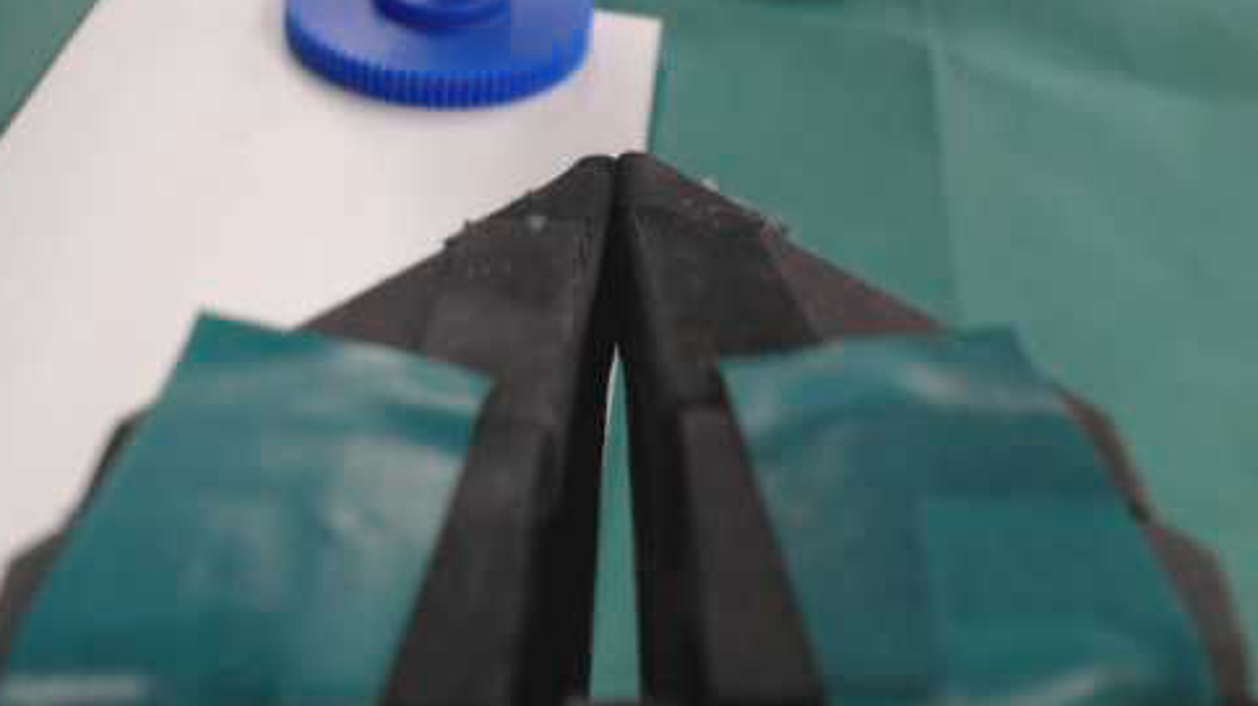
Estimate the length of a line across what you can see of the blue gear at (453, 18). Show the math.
Actual size ≈ 11.3 cm
Edges: (288, 0), (586, 34)
Size in the image = √((586 - 288)² + (34 - 0)²) = 300 px
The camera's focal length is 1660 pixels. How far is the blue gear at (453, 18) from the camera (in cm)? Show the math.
Distance from the camera = focal length · actual size / size in the image = 1660 · 11.3 / 300 = 62.5 cm
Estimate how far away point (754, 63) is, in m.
0.658
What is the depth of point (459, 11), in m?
0.609
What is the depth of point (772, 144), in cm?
61.5
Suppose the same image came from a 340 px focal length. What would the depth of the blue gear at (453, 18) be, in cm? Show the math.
Distance from the camera = focal length · actual size / size in the image = 340 · 11.3 / 300 = 12.8 cm
